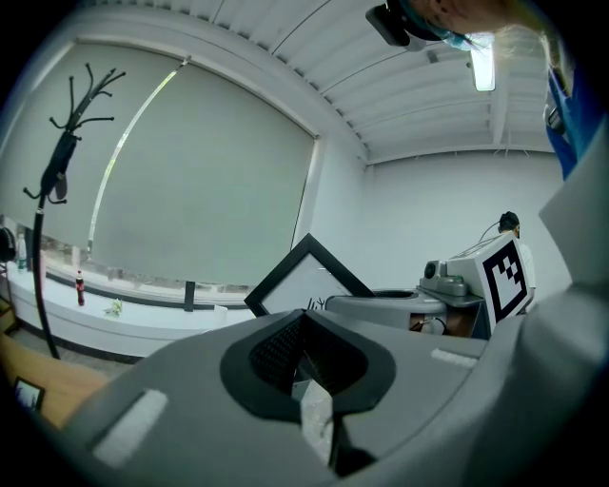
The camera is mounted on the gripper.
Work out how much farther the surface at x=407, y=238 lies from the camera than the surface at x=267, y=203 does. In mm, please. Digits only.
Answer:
389
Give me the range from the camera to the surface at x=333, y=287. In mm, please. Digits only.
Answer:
134
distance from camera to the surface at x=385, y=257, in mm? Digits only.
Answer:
2010
